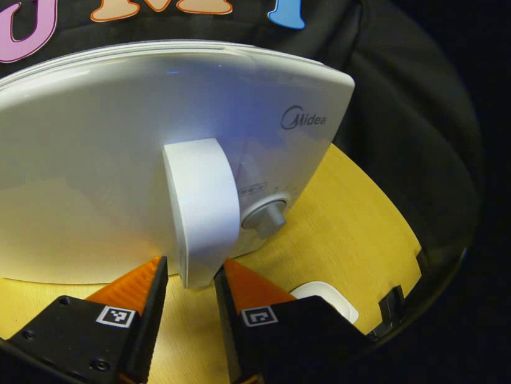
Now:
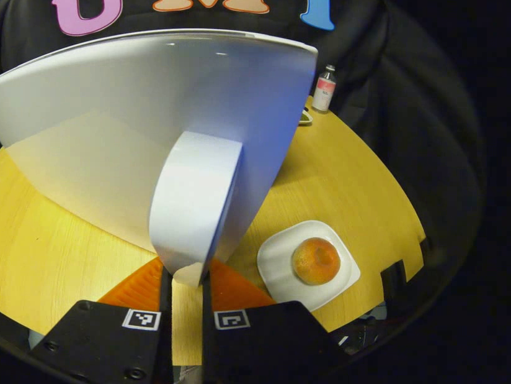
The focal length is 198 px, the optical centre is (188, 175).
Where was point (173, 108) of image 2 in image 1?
moved
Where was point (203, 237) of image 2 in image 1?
moved
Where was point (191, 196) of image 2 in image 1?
moved
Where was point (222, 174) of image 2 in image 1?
moved
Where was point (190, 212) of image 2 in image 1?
moved
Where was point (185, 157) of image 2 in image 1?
moved
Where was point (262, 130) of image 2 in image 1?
moved
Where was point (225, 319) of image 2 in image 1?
on the gripper
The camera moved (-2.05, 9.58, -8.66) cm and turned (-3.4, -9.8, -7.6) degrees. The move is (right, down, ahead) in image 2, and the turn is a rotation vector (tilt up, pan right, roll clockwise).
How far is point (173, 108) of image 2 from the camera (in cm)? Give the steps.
Match in image 1: it moved, so can't triangulate
Depth ≈ 7.1 cm
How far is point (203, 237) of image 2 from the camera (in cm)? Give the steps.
Match in image 1: it moved, so can't triangulate
Depth ≈ 6.3 cm
